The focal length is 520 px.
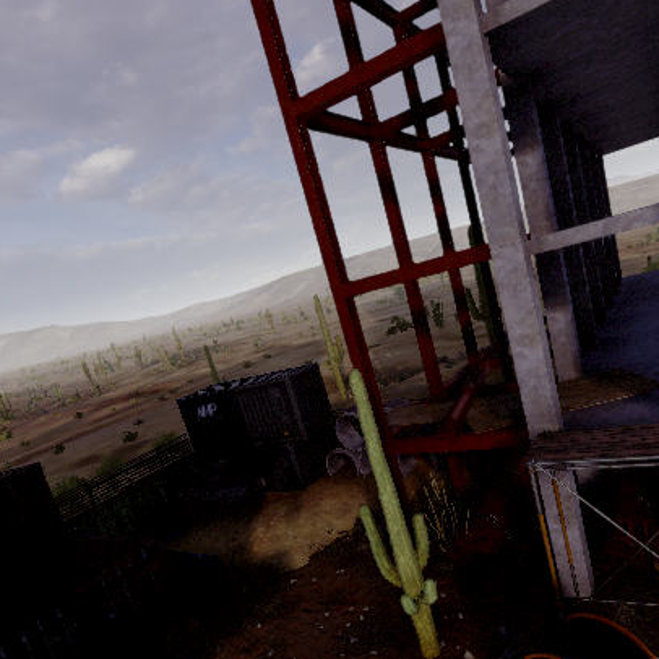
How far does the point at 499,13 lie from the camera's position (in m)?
9.79

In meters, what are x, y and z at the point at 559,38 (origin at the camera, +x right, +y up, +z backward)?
(4.70, 5.81, -11.17)

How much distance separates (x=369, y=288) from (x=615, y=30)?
7472 mm

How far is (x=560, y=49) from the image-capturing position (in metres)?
11.9

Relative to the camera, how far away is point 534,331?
10076 mm

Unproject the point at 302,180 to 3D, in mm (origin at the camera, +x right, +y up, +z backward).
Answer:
(-562, 3230, -12322)

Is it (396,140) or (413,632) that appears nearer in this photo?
(413,632)

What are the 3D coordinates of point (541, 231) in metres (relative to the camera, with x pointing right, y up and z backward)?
(5.45, 2.42, -13.43)

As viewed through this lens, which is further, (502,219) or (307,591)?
(307,591)

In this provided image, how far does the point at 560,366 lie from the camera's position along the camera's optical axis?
45.0 feet

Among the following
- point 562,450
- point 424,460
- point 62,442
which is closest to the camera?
point 562,450

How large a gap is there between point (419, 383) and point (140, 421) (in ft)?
153

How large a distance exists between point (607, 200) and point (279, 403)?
2248 centimetres

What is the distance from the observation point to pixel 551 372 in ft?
34.1

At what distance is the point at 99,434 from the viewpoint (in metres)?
69.3

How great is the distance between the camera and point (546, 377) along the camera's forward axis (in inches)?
398

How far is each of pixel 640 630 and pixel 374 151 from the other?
530 inches

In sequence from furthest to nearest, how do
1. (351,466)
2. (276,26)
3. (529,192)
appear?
(351,466) → (529,192) → (276,26)

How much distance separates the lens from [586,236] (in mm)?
9587

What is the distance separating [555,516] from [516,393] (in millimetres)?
3753

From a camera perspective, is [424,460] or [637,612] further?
[424,460]

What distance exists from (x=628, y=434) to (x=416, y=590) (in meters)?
5.07

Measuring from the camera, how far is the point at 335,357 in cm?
4601
